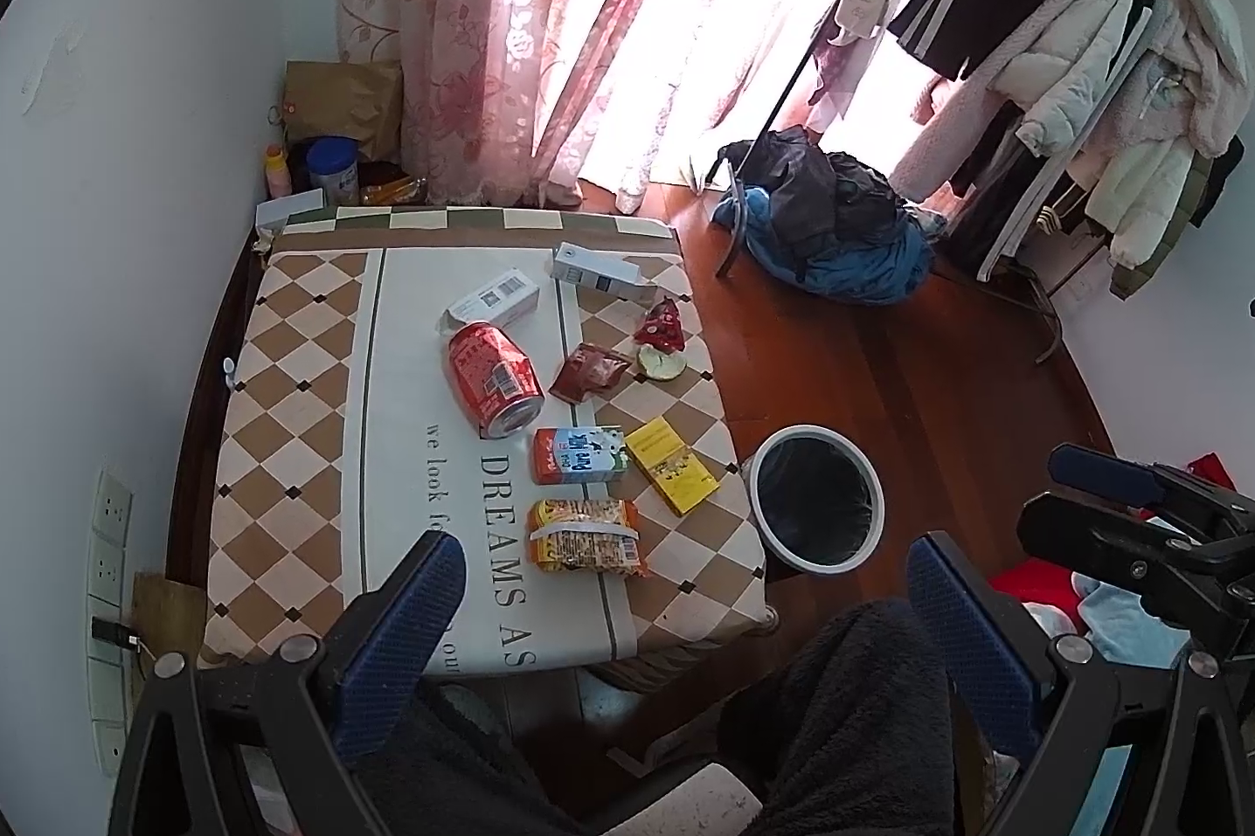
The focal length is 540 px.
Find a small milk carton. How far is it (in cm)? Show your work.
Position in the image: (579, 457)
Edges: (532, 457), (624, 452)
Apparent span = sqrt((624 - 532)^2 + (457 - 452)^2) = 92 px
Actual span ≈ 8.8 cm
Distance from the camera = focal length * actual span / apparent span = 540 * 8.8 / 92 = 51.7 cm
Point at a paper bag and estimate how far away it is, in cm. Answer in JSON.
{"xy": [339, 110], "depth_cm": 95.2}
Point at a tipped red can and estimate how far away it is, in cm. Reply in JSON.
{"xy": [496, 381], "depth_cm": 48.3}
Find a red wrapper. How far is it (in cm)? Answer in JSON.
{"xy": [664, 326], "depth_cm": 61.6}
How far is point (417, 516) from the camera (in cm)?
43.9
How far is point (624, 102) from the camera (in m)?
1.171
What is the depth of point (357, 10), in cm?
83.4
